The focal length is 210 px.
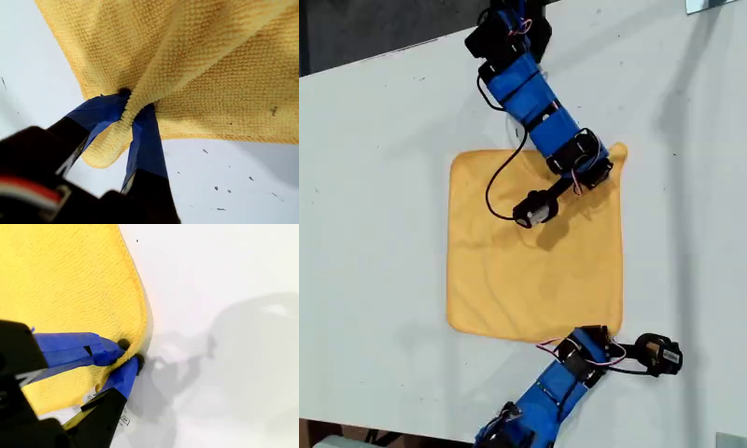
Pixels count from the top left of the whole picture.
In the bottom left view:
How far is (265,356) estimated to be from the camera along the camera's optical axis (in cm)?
11.6

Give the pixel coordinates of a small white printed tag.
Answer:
(122, 421)

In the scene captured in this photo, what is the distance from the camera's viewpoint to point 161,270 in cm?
13.6

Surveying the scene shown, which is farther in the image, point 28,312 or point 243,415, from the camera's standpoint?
point 28,312

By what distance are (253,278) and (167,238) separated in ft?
0.185

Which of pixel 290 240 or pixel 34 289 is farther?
pixel 34 289

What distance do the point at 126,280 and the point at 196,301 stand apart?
4.9 centimetres

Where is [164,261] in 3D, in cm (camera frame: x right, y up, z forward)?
(0.9, 4.7, 13.4)

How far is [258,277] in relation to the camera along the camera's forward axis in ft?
0.368

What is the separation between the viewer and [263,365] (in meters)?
0.117

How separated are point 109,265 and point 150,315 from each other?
44 millimetres

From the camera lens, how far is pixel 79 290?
0.156 m

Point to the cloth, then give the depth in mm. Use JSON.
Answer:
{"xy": [130, 352], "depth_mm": 131}

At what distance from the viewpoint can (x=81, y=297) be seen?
0.509 feet

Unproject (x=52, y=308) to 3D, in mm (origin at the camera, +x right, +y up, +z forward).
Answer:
(-77, 21, 166)

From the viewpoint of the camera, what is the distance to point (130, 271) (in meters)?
0.140

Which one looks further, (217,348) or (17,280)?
(17,280)

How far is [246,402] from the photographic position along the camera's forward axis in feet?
0.410

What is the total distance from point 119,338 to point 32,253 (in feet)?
0.337
